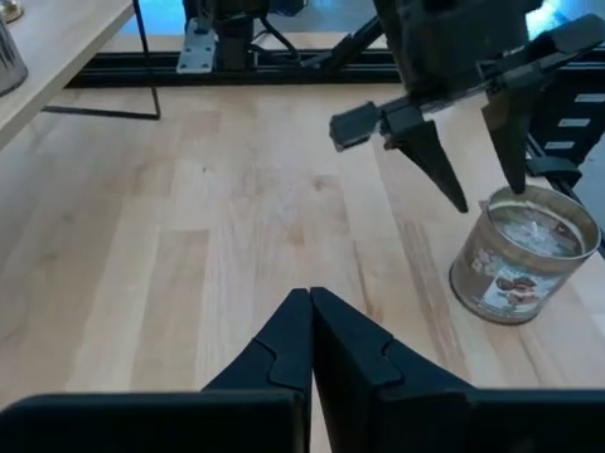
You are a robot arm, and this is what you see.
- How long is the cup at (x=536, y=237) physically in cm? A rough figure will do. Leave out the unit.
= 11
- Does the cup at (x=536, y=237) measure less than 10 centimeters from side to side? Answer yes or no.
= yes
